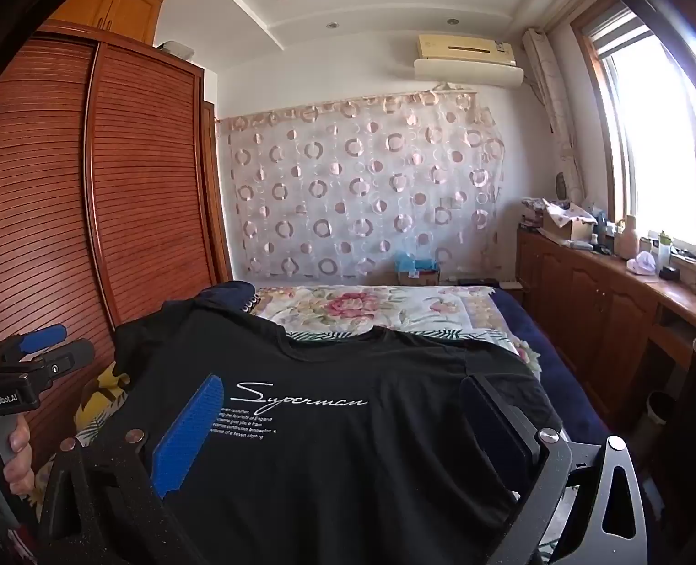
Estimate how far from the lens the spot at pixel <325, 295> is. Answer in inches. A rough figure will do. Approximately 61 inches.
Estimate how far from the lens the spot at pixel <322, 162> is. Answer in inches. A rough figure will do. Approximately 83 inches.
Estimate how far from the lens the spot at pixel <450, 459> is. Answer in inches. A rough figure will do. Approximately 10 inches.
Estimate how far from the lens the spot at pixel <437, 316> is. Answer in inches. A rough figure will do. Approximately 48 inches.
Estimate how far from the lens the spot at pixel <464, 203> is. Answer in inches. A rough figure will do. Approximately 79 inches.
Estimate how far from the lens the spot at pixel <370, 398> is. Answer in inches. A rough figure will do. Approximately 14 inches.
